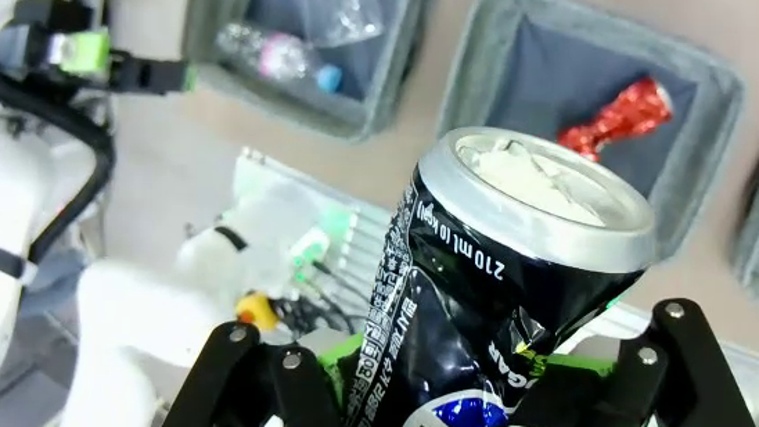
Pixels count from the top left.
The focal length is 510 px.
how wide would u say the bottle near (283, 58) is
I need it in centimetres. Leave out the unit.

5.9

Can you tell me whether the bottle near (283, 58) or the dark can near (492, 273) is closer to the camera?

dark can

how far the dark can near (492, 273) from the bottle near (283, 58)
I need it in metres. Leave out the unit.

0.547

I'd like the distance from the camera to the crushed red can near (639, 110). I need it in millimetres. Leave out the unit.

482

